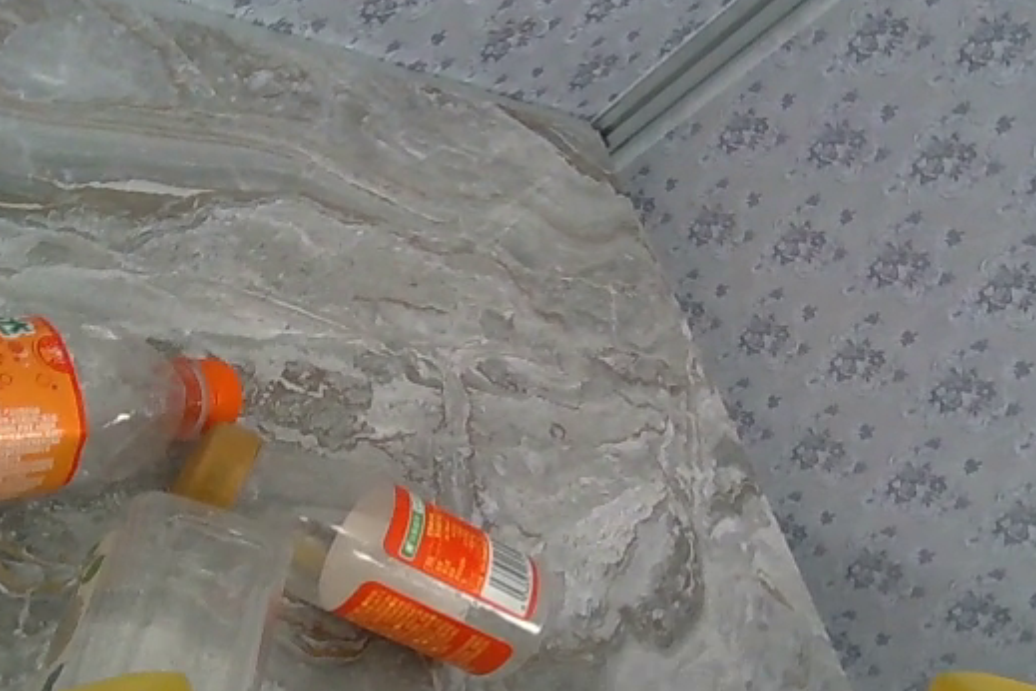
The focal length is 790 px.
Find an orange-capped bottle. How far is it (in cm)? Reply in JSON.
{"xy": [14, 406], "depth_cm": 23.2}
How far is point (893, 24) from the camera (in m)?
0.62
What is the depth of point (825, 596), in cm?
71.6
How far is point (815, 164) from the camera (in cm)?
67.2
